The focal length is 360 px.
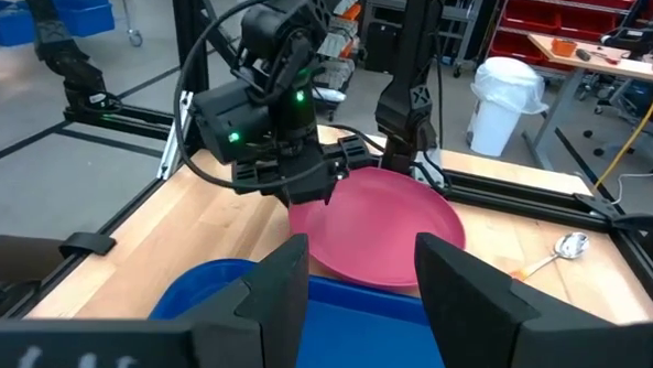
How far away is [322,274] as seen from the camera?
0.432 m

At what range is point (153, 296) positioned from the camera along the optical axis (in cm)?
39.1

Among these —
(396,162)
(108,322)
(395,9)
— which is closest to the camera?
(108,322)

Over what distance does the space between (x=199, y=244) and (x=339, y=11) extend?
328 millimetres

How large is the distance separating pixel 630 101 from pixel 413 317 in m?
3.287

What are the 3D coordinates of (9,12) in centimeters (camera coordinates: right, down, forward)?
(-236.3, -127.6, 263.7)

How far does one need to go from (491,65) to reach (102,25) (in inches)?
131.32

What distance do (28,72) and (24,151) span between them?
1.384 metres

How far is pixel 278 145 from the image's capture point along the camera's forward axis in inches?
15.98

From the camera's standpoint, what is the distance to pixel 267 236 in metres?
0.490

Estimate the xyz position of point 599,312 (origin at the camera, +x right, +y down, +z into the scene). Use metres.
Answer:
(0.344, 0.162, 0.444)

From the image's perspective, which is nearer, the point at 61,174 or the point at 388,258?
the point at 388,258

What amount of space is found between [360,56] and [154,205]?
11.319 ft

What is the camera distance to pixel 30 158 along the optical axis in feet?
6.488

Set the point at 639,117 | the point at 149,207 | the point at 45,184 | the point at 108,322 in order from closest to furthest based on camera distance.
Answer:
the point at 108,322 < the point at 149,207 < the point at 45,184 < the point at 639,117

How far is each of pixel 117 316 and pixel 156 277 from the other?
56 millimetres

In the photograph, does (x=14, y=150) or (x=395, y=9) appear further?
(x=395, y=9)

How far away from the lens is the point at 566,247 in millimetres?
522

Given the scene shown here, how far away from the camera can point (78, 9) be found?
3013mm

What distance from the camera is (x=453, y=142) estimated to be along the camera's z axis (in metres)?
2.693

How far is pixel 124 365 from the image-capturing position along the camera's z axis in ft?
0.119

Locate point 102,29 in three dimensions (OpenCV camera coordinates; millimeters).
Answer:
(-2055, -1422, 3244)
